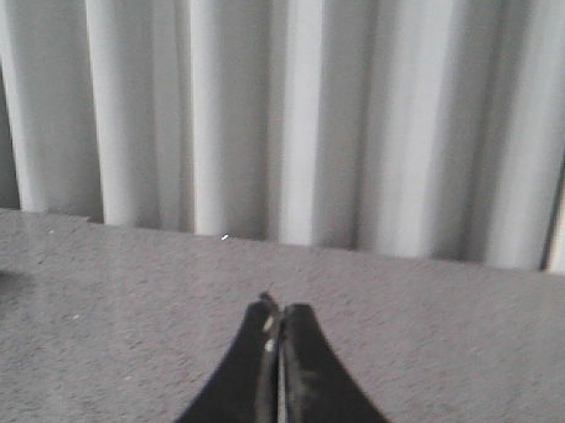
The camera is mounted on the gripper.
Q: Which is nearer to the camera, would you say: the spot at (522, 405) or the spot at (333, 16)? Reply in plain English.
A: Of the spot at (522, 405) and the spot at (333, 16), the shallower in depth is the spot at (522, 405).
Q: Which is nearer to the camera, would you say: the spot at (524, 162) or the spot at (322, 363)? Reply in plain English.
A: Of the spot at (524, 162) and the spot at (322, 363), the shallower in depth is the spot at (322, 363).
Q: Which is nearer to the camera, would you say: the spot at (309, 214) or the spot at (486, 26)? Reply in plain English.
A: Of the spot at (309, 214) and the spot at (486, 26), the shallower in depth is the spot at (486, 26).
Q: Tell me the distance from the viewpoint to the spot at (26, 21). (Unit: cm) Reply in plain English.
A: From where the picture was taken, the spot at (26, 21) is about 70.2 cm away.
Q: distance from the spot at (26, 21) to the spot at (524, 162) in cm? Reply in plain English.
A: The Euclidean distance from the spot at (26, 21) to the spot at (524, 162) measures 59.0 cm.
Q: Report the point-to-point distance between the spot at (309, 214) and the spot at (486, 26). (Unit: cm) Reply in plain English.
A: Measured point to point, the spot at (309, 214) and the spot at (486, 26) are 28.7 cm apart.
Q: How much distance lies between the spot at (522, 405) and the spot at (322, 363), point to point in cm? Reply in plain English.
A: The spot at (322, 363) lies at a distance from the spot at (522, 405) of about 47.7 cm.
